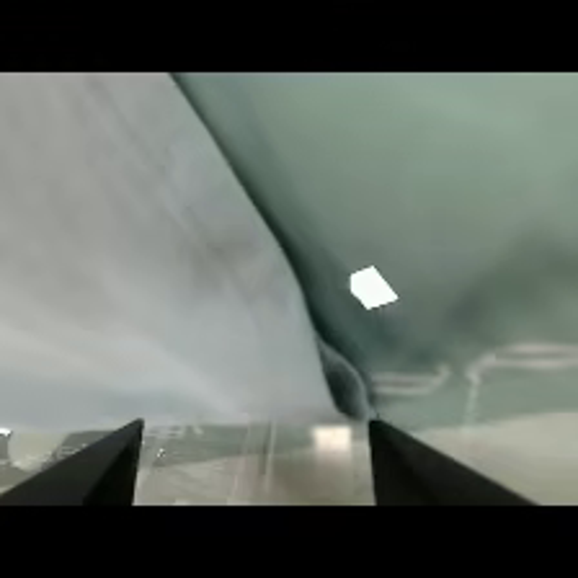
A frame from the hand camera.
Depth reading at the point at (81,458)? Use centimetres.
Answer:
15.8 cm
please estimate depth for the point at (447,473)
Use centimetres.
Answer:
14.9 cm
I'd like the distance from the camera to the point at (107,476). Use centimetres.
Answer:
15.6 cm
